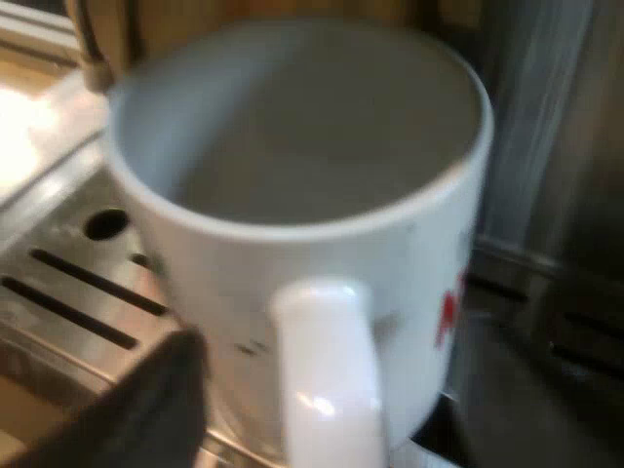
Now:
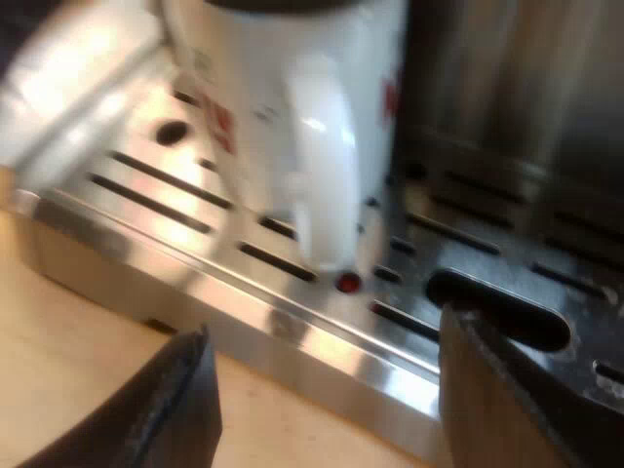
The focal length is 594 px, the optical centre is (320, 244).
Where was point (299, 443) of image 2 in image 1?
out of view
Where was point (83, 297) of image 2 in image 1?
out of view
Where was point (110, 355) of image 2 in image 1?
out of view
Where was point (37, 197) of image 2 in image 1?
out of view
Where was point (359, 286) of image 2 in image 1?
hidden
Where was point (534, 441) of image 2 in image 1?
on the gripper
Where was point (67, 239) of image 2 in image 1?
out of view
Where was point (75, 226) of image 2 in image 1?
out of view
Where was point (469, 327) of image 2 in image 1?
on the gripper
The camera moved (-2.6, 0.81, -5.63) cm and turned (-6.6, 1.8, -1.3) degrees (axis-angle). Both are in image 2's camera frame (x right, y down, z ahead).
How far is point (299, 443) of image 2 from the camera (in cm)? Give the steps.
Match in image 1: out of view, so can't triangulate
Estimated depth ≈ 26.0 cm
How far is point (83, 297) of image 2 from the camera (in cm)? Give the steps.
Match in image 1: out of view, so can't triangulate
Estimated depth ≈ 30.5 cm
